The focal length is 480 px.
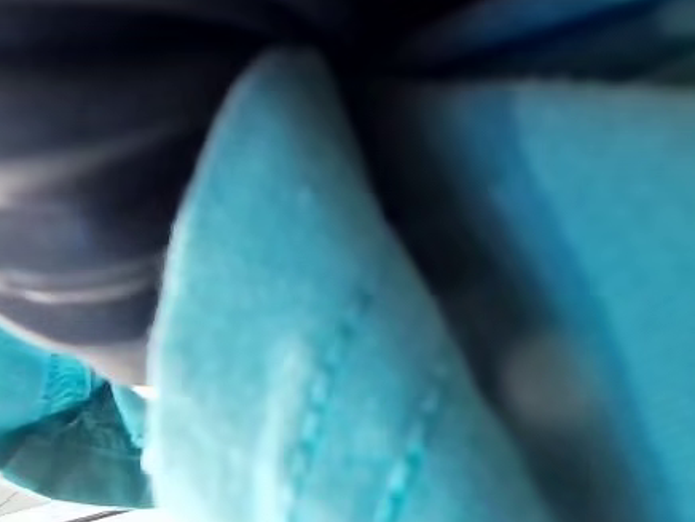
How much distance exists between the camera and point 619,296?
44mm

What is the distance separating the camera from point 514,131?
0.158 feet

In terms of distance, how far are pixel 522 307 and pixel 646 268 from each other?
0.012m

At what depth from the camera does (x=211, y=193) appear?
55 mm

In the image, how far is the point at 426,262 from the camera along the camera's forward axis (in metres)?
0.054

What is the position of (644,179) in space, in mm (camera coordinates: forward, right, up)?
(43, 27, 7)

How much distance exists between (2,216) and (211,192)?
2.7 cm

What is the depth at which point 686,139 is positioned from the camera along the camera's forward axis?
0.041m

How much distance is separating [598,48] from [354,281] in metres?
0.034

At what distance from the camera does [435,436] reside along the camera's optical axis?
0.044 m

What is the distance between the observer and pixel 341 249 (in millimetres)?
49

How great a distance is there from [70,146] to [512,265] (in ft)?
0.157

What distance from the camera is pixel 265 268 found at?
5.2 cm

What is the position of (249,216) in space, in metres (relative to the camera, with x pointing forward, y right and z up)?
(0.053, -0.011, 0.005)

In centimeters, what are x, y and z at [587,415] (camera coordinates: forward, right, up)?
(4.5, 2.3, -1.5)

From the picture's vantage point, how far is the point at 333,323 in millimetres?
48

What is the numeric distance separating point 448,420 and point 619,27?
0.042m
